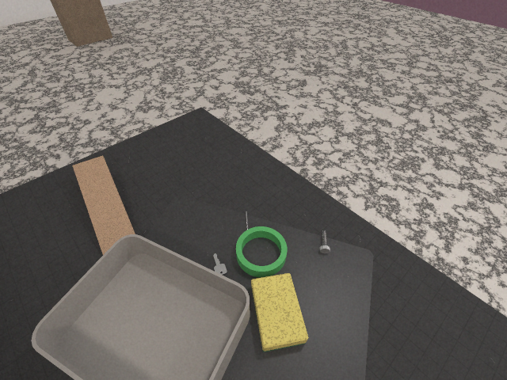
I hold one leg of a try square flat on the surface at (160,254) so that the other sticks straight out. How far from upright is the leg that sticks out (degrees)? 90 degrees
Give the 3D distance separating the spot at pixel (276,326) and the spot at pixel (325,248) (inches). 7 inches
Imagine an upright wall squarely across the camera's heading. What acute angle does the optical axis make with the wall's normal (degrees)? 48 degrees
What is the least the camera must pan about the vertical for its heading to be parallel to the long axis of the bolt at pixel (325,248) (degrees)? 7 degrees
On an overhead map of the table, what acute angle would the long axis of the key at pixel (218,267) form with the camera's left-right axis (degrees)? 69 degrees
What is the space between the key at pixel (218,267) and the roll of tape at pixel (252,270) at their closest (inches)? 1 inch
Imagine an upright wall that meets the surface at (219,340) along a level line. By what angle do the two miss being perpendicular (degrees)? 0 degrees
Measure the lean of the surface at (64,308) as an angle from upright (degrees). 0 degrees
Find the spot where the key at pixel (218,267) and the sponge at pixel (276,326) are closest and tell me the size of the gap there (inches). 2 inches
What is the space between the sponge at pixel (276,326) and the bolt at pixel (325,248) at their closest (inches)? 3 inches
